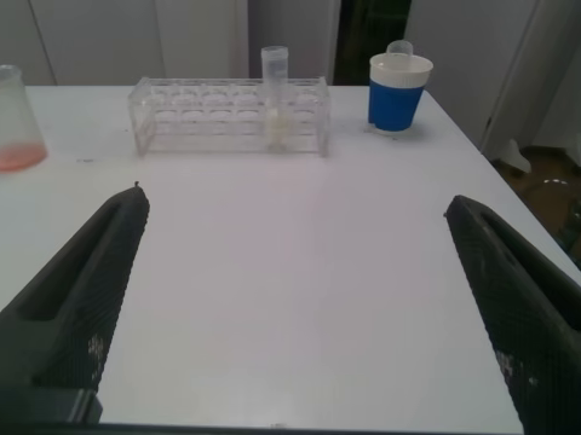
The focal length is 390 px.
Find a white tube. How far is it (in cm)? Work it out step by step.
Location: (276, 103)
Edges: (274, 46), (278, 151)
Size in pixels = sqrt((278 - 274)^2 + (151 - 46)^2) = 105 px
Actual size ≈ 12.2 cm
Distance = focal length * actual size / size in pixels = 390 * 12.2 / 105 = 45.3 cm
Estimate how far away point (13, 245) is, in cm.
36.7
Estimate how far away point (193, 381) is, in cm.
26.5
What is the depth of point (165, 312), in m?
0.308
